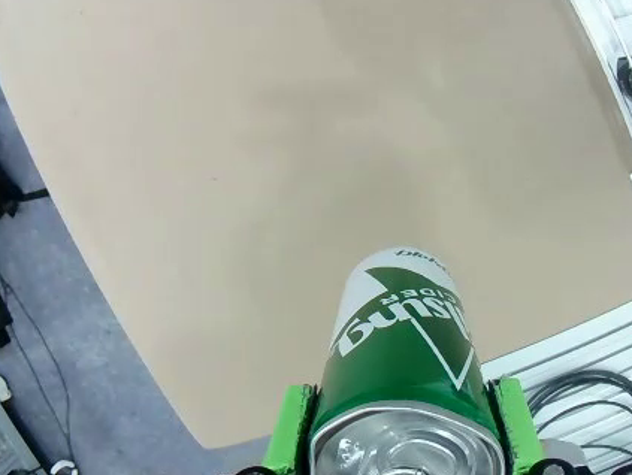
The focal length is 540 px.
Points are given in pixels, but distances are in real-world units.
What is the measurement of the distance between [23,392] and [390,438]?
2134 millimetres

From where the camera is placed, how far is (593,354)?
580 mm

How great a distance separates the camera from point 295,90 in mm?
430

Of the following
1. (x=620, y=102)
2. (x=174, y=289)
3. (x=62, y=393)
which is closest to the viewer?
(x=620, y=102)

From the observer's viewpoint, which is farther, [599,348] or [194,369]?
[599,348]

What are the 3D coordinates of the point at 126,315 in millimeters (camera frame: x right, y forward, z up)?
(-195, 530, -80)

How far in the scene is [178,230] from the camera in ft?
1.604

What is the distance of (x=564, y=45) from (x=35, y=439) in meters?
2.226

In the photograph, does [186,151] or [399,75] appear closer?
[399,75]

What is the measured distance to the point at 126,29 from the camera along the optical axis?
444 mm

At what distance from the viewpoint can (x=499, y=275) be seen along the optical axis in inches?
17.23

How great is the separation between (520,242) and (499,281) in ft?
0.124

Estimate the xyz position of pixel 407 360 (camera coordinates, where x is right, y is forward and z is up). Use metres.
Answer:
(0.022, 0.126, -0.029)

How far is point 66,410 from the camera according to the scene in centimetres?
179.5

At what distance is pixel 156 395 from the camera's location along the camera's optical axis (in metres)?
1.659

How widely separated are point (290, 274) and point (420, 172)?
0.474 ft

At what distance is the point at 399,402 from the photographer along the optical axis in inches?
4.27

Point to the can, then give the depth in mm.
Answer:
(399, 345), 134 mm
